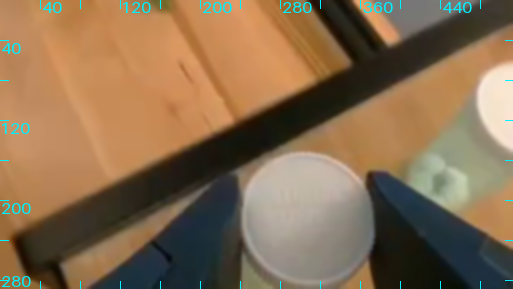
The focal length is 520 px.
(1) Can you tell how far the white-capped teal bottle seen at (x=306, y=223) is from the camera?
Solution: About 9.7 centimeters.
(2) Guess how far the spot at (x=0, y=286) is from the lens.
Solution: About 30.0 centimeters.
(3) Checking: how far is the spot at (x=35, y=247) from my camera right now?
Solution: About 13.2 centimeters.
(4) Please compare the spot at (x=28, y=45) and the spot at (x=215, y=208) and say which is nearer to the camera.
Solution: The spot at (x=215, y=208).
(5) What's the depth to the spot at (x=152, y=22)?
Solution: About 37.3 centimeters.
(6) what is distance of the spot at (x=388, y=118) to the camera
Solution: About 19.0 centimeters.
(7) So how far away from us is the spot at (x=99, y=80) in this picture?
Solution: About 35.2 centimeters.
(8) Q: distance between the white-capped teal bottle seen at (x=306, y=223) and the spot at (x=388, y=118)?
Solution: About 10.3 centimeters.
